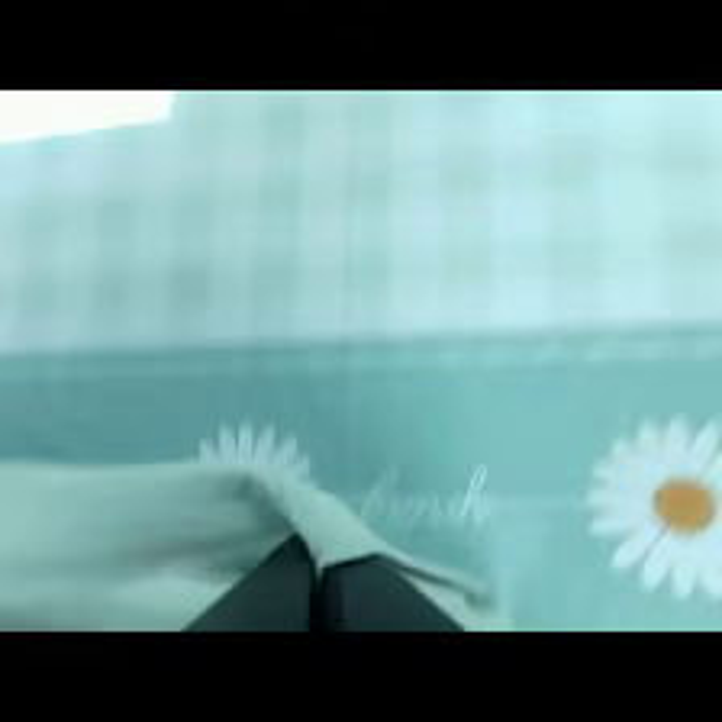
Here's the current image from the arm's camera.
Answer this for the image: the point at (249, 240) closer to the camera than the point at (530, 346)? Nope.
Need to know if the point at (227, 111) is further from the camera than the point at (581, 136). Yep.
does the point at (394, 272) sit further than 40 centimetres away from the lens Yep.
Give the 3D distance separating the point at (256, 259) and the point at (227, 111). About 14.8 centimetres.
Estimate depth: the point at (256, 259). About 61.7 centimetres.
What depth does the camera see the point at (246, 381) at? About 59.8 centimetres.
